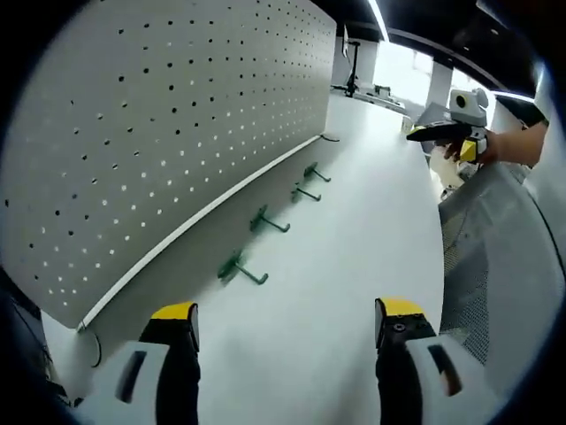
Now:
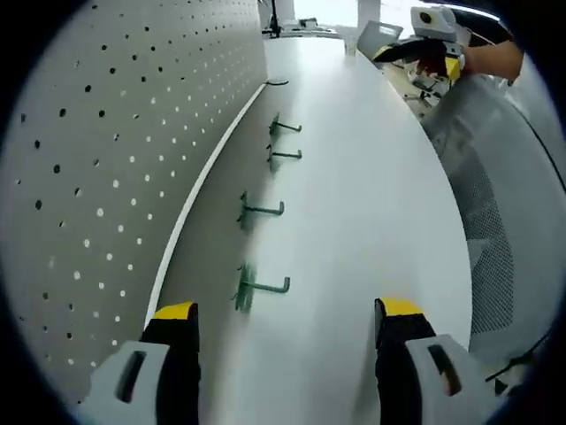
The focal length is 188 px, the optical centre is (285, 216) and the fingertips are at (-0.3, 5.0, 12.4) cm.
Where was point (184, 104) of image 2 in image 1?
[236, 130]
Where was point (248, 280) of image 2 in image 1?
[237, 263]
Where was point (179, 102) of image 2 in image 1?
[232, 127]
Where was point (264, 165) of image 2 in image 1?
[288, 195]
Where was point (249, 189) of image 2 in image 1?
[270, 206]
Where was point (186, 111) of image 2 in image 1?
[235, 136]
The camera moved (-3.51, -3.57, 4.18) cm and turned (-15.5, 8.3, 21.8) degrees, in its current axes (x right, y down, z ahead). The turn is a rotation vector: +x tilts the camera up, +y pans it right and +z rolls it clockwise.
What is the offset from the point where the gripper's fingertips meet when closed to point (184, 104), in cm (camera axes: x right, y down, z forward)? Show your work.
Match in image 1: (236, 130)
Lens distortion: too large to triangulate
Estimated depth ≈ 15.8 cm
Right of the camera ≈ -11.2 cm
Down from the camera ≈ -12.4 cm
From the fingertips = (right, down, depth) − fingertips = (-11.2, -12.4, 15.8) − (-0.3, 5.0, 12.4) = (-10.9, -17.4, 3.4) cm
Is that point where the fingertips would close? no
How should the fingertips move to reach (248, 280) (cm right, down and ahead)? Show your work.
Match in image 1: (237, 263)
Lens distortion: small
Without the rotation = (237, 263) rotated by (15.5, -8.3, -21.8) degrees = (222, 233)
Shift in y = 233 − 280 = -47 px
Pixels from centre = 233 − 216 = 17 px
Depth = (focal length × move down − pixels from centre × move ahead) / shift = (188 × (-3.57) − 17 × 4.18) / (-47) = (-671.16 − 71.06) / (-47) = -742.22 / (-47) = 15.8 cm
Right of the camera ≈ -3.3 cm
Down from the camera ≈ 5.7 cm
From the fingertips = (right, down, depth) − fingertips = (-3.3, 5.7, 15.8) − (-0.3, 5.0, 12.4) = (-3.0, 0.7, 3.4) cm
Is that point where the fingertips would close? no
